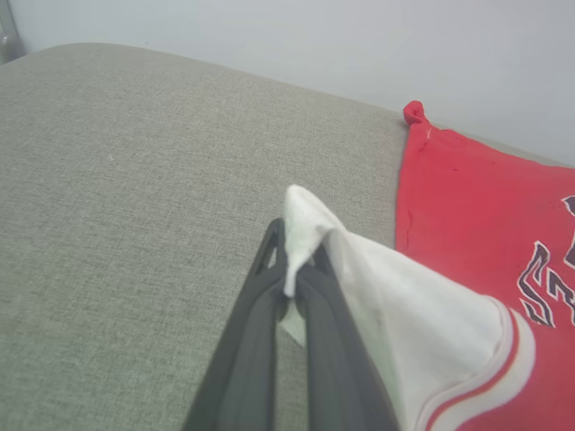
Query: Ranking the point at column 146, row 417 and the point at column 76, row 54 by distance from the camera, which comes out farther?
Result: the point at column 76, row 54
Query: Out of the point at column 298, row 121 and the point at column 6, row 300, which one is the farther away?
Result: the point at column 298, row 121
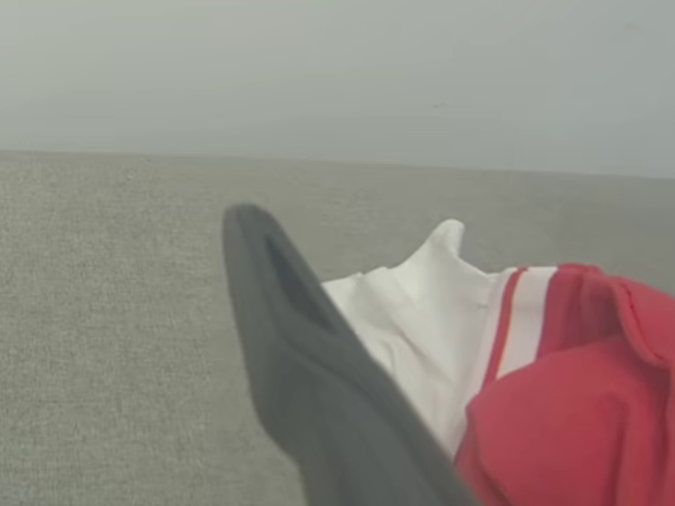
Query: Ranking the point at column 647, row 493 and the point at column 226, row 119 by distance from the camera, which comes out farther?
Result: the point at column 226, row 119
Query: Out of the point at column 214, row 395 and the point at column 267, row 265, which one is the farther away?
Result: the point at column 214, row 395
